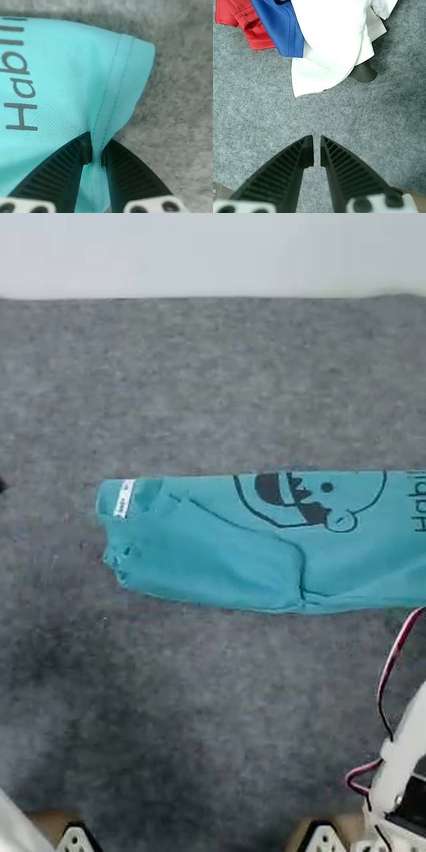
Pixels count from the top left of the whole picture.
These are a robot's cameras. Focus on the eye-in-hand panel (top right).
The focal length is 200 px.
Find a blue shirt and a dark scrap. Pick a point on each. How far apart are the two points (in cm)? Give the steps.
Blue shirt: pixel (278, 27), depth ≈ 21.0 cm
Dark scrap: pixel (363, 73), depth ≈ 18.9 cm
Offset across the image ≈ 9.9 cm
Depth offset = 21.0 - 18.9 = 2.1 cm
Total distance = √(offset across the image² + depth offset²) = √(9.9² + 2.1²) = 10.1 cm
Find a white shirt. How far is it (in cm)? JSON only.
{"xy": [334, 40], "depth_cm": 17.8}
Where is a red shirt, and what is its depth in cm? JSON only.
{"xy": [243, 20], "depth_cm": 23.0}
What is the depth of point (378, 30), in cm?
21.1
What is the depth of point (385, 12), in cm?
19.9
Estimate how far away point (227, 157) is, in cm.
28.8
